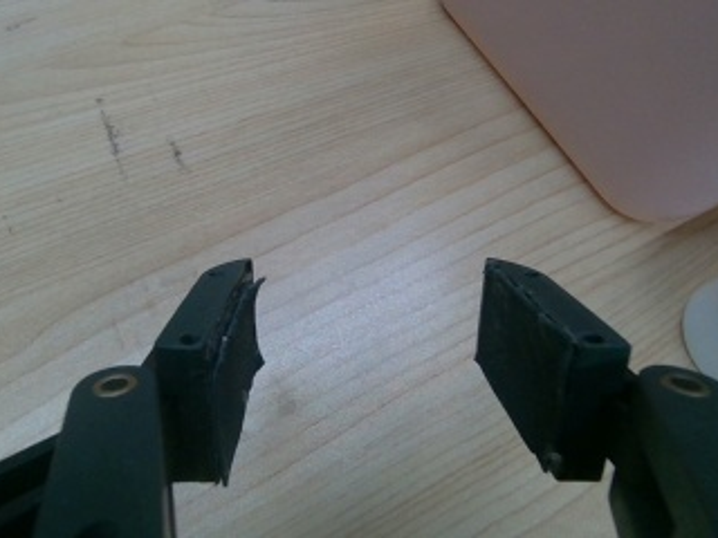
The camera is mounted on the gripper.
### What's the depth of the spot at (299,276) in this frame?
16.6 cm

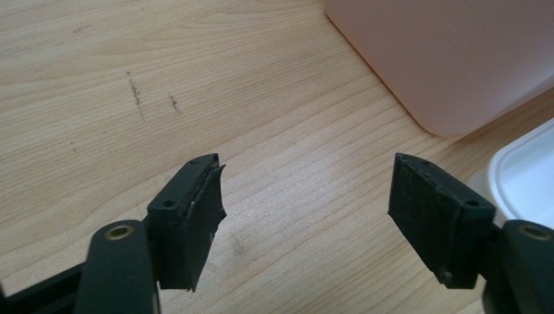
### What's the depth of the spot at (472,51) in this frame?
13.4 cm

